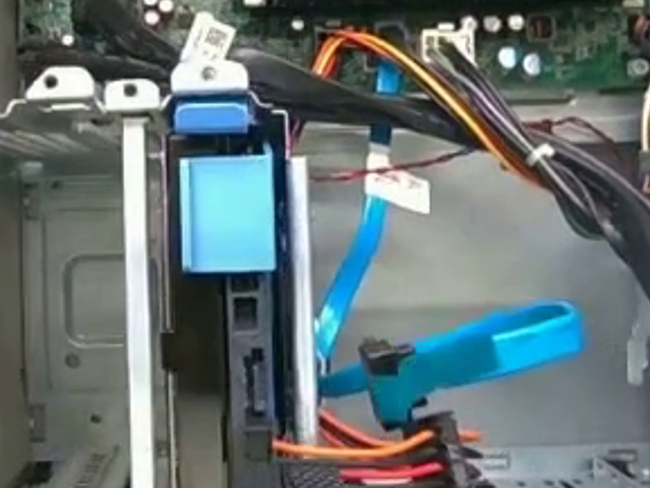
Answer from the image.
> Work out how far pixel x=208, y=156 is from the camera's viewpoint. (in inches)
8.0 inches.
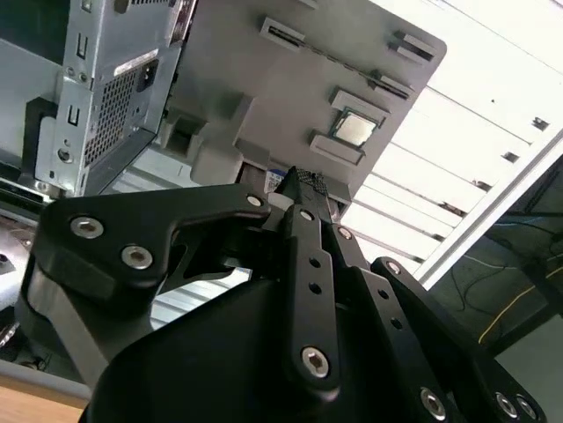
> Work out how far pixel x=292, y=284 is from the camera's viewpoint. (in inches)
3.2 inches.
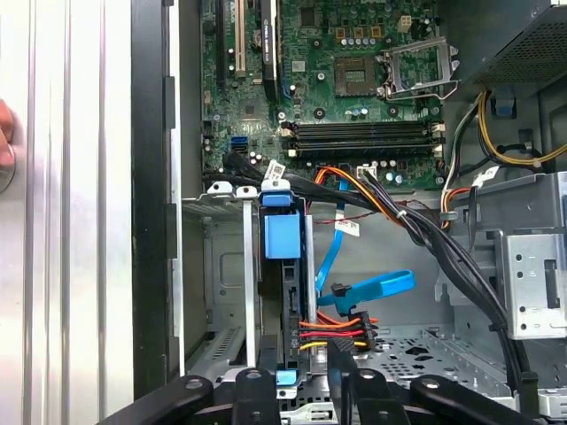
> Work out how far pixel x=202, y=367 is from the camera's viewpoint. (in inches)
9.4 inches.
